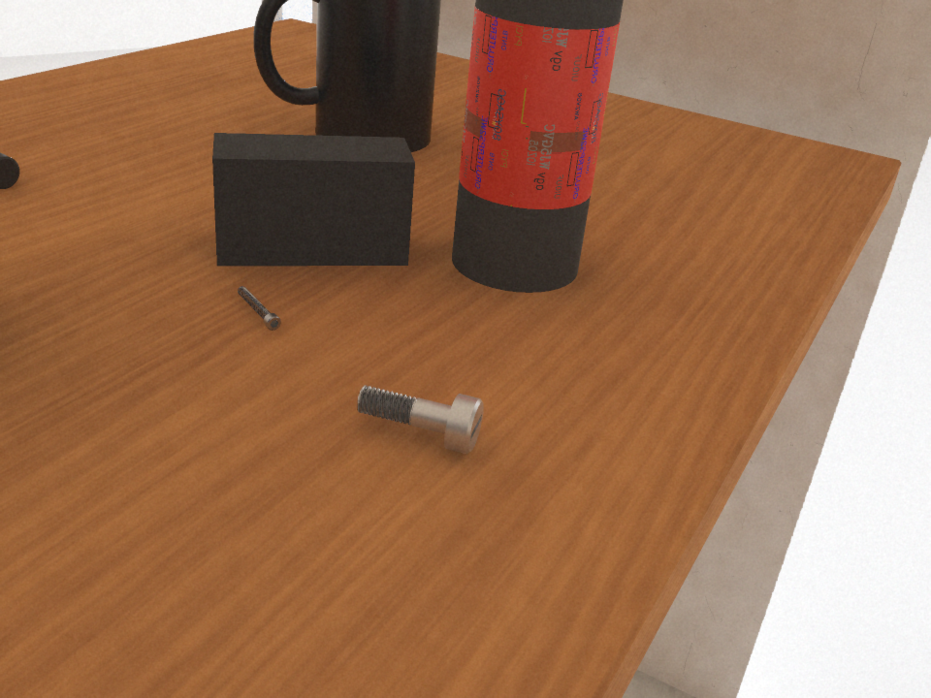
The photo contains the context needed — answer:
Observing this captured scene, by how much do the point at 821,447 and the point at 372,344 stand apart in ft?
1.85

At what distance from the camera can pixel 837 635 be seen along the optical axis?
1.10 metres

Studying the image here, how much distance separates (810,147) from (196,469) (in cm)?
51.3

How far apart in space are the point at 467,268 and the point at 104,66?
0.38m

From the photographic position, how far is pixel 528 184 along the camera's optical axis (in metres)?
0.41

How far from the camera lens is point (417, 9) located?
535 mm

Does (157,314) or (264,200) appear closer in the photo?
(157,314)

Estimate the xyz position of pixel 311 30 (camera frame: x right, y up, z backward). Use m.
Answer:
(-0.131, 0.272, -0.823)

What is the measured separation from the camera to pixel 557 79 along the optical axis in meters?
0.38

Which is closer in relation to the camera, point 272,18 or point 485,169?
point 485,169

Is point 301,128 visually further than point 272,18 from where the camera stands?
Yes

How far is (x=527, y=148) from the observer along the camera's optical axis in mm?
397

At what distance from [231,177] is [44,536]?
0.18 m

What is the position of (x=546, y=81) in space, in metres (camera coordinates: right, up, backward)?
(0.032, 0.106, -0.383)

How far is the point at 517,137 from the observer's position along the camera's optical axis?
1.299 feet

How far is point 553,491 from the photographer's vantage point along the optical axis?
31.0cm

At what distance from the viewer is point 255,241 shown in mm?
423

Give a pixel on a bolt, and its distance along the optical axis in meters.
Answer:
(428, 415), 0.319 meters
